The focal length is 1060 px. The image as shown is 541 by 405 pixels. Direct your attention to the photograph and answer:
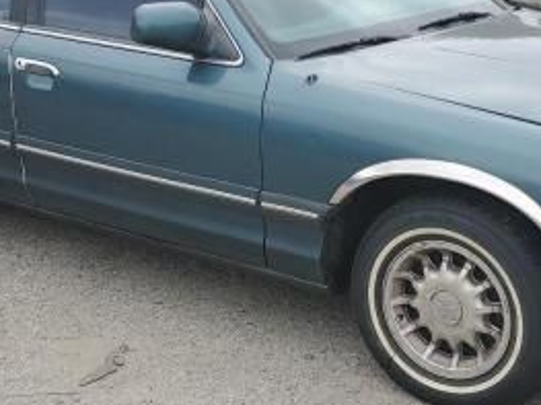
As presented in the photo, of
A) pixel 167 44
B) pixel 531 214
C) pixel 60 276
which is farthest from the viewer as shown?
pixel 60 276

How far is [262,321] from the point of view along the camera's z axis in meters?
4.14

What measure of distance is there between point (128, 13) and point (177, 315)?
46.8 inches

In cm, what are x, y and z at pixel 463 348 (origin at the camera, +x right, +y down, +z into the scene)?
(62, 47, 338)

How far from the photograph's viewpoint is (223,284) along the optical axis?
14.7 ft

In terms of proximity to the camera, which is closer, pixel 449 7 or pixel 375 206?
pixel 375 206

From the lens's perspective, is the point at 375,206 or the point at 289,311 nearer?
the point at 375,206

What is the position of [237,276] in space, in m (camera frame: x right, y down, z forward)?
(-0.14, 0.32, 4.56)

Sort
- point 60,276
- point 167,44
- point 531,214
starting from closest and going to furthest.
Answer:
point 531,214, point 167,44, point 60,276

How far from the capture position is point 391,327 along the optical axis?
349cm

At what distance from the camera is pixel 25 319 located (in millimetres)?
4217

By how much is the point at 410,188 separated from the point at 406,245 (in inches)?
7.3

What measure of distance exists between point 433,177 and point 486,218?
208mm

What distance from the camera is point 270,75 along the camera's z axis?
359cm

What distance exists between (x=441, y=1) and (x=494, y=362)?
1661 mm

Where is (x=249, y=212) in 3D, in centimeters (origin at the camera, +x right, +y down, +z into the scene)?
(-7, 4, 370)

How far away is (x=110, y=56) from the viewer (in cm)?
401

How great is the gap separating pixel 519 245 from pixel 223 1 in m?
1.38

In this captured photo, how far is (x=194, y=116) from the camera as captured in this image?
148 inches

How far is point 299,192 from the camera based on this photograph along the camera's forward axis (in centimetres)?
354

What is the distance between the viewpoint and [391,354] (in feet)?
11.6

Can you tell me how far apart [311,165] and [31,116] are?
137 centimetres

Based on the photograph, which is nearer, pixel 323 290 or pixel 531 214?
pixel 531 214
